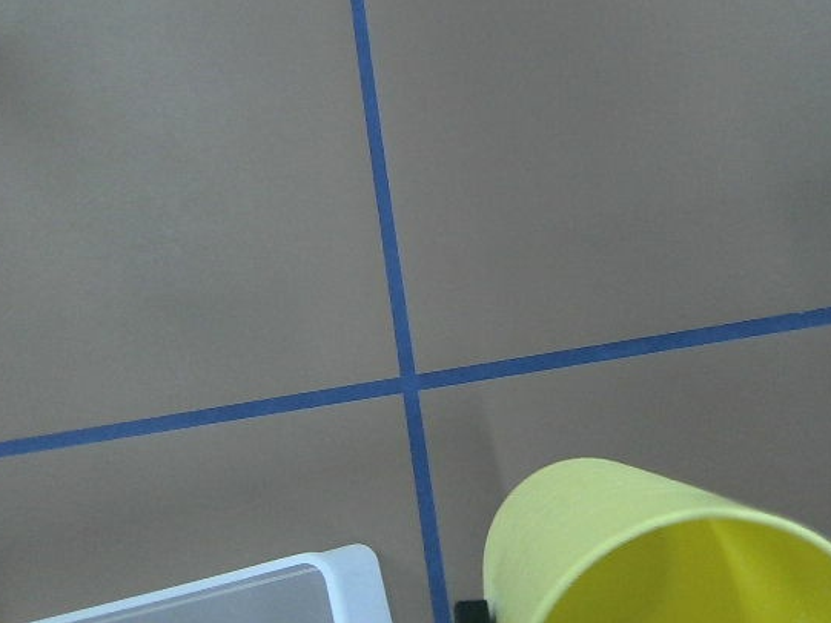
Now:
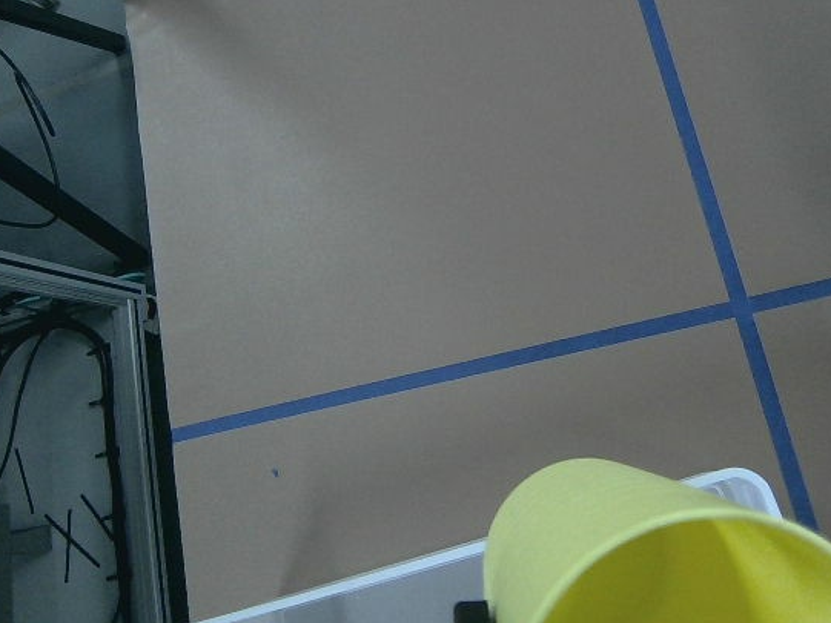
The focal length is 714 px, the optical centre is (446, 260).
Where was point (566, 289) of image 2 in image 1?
[256, 353]
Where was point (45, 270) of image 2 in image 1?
out of view
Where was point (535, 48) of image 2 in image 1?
[262, 111]
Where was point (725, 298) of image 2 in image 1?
[397, 374]
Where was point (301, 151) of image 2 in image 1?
[29, 190]
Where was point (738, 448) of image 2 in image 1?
[387, 523]
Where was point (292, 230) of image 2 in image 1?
[8, 270]
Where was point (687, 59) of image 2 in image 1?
[395, 138]
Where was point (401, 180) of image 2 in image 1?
[119, 229]
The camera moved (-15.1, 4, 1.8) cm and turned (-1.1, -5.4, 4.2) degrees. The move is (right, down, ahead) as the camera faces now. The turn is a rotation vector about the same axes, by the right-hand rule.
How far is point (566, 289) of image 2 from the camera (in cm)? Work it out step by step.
Match in image 1: (256, 353)
Lens distortion: small
Without the rotation = (256, 353) rotated by (1.1, 5.4, -4.2) degrees = (333, 348)
Parallax in x = 333 - 566 = -233 px
Pixels from centre = 333 - 446 = -113 px
Depth = (focal length * move right - pixels from centre * move ahead) / parallax = (714 * (-15.1) - (-113) * 1.8) / (-233) = (-10781.4 - (-203.4)) / (-233) = -10578 / (-233) = 45.4 cm
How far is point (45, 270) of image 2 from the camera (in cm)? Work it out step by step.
Match in image 1: out of view, so can't triangulate
Estimated depth: about 121.9 cm
